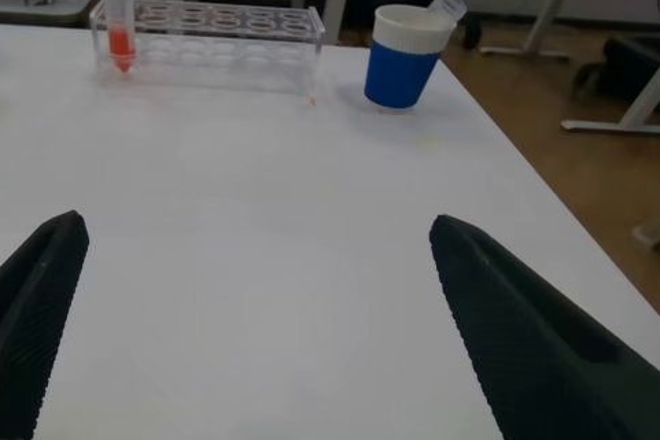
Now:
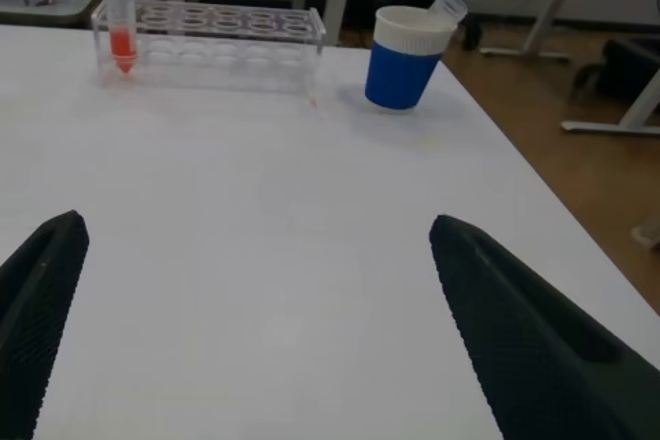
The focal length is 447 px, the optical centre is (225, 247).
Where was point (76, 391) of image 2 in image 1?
[74, 391]
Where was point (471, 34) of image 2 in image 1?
[471, 33]
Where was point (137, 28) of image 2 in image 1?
[136, 27]
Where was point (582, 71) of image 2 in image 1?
[582, 70]
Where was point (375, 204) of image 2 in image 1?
[374, 204]
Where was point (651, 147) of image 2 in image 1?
[651, 146]
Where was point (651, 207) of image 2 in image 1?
[651, 206]
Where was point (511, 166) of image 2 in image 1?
[510, 165]
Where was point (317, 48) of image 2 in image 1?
[316, 47]
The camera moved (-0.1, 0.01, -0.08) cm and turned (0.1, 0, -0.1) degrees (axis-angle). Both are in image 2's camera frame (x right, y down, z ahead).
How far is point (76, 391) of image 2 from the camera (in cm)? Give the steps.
Same point in image 1: (74, 391)
Lens distortion: small
Corrected for the turn = (74, 391) rotated by (-0.1, 0, 0.1) degrees = (74, 392)
Parallax in x = 74 - 76 = -2 px, too small to triangulate
Estimated depth ~ 24.2 cm
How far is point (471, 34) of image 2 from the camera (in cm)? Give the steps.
Same point in image 1: (471, 33)
Lens distortion: small
Corrected for the turn = (471, 33) rotated by (-0.1, 0, 0.1) degrees = (471, 34)
Parallax in x = 471 - 471 = 0 px, too small to triangulate
Estimated depth ~ 269.1 cm
